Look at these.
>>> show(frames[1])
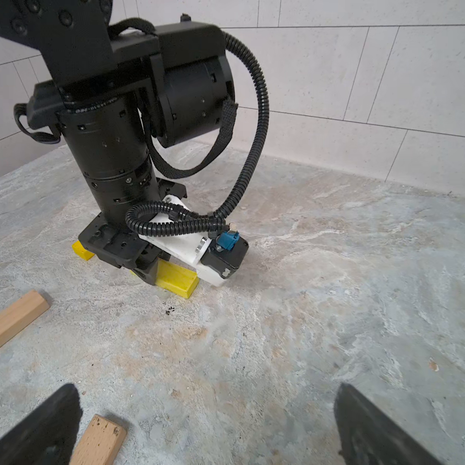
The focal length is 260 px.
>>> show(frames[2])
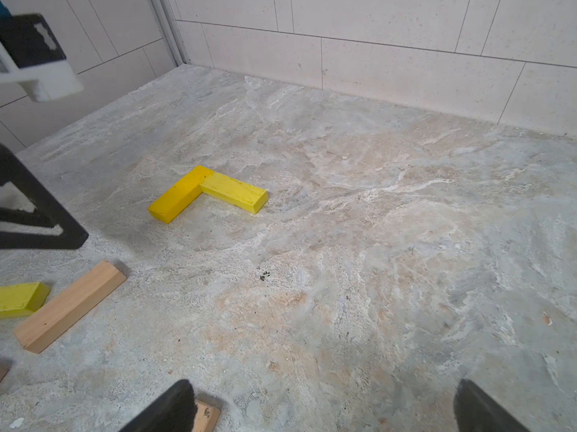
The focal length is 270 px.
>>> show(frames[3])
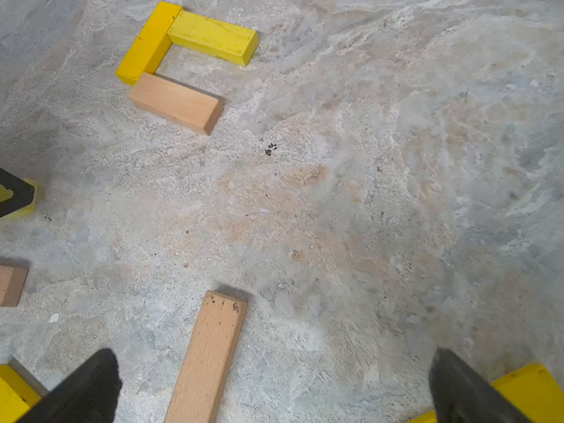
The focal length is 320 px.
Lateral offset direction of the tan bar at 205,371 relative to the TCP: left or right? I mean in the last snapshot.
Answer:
left
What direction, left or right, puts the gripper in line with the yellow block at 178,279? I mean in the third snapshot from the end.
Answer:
left
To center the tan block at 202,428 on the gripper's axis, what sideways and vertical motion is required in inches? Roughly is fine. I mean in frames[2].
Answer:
left 3 in / down 4 in
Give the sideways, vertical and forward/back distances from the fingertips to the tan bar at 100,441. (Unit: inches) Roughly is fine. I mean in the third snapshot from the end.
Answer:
left 3 in / down 5 in / forward 2 in
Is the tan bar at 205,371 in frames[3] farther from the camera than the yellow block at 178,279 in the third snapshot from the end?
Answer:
no
